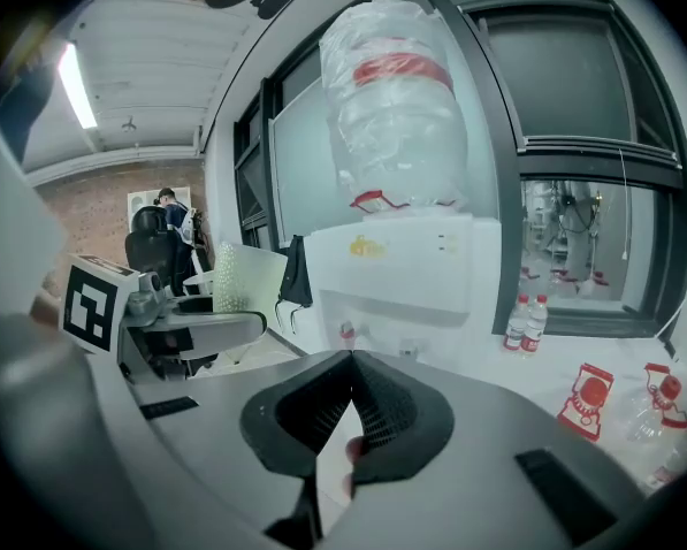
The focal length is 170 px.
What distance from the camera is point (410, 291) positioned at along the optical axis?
0.658ft

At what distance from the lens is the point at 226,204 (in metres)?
1.938

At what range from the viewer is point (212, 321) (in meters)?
0.115

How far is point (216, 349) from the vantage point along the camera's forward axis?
119mm

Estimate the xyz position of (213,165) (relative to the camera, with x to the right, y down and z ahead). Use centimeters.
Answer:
(-180.4, -147.9, 182.2)

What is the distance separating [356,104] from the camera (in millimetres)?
195

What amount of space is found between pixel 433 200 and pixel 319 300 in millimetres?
271

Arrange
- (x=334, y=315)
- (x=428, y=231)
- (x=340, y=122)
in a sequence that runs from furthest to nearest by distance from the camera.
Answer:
(x=334, y=315) → (x=340, y=122) → (x=428, y=231)

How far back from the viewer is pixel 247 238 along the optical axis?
2188 mm

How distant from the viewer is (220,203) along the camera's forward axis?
1.890 m

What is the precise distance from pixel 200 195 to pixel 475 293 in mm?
3808

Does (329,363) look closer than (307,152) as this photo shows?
Yes

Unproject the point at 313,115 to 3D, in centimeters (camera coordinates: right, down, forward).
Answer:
(-22.8, -114.5, 97.2)

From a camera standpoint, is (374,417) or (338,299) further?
(338,299)

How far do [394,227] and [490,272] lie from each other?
0.378ft

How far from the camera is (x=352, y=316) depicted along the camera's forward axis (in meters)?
0.327

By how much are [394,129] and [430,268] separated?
190 mm

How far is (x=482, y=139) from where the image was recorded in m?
0.456

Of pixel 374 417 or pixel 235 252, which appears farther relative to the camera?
pixel 235 252

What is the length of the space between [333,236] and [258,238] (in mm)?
2223

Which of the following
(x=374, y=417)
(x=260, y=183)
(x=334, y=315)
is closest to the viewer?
(x=374, y=417)

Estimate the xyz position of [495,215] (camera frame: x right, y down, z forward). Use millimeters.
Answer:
(600, -230, 528)

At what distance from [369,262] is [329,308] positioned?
0.495ft
